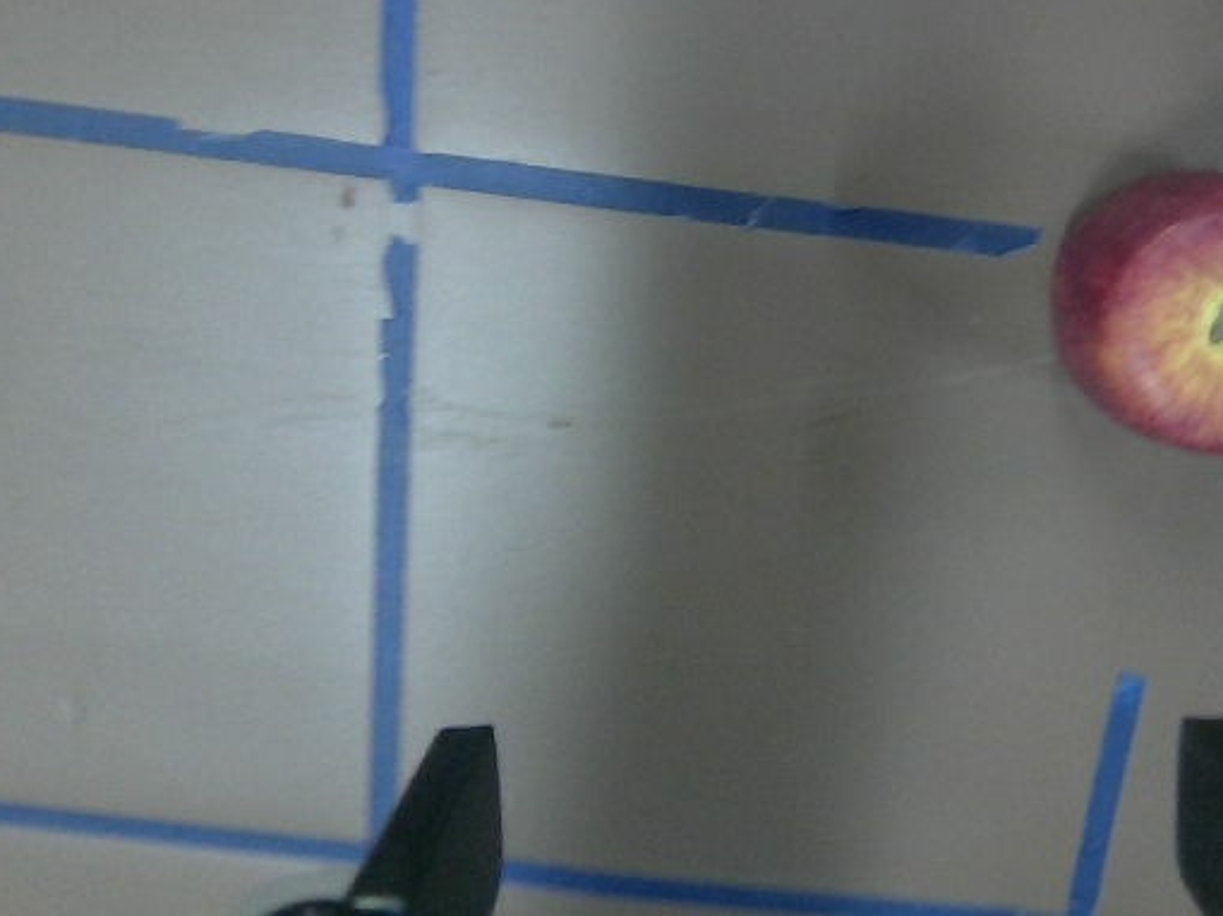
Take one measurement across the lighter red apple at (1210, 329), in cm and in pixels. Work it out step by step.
True span ≈ 6.8 cm
Opposite edges: (1204, 449), (1218, 173)
Span in pixels = √((1218 - 1204)² + (449 - 173)²) = 276 px
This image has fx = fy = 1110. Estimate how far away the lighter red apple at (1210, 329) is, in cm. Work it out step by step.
Depth = focal length × true span / span in pixels = 1110 × 6.8 / 276 = 27.3 cm
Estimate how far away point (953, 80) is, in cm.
31.5
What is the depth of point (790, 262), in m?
0.329
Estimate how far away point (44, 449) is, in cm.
34.5
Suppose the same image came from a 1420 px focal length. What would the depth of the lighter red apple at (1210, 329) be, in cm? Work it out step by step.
Depth = focal length × true span / span in pixels = 1420 × 6.8 / 276 = 35.0 cm
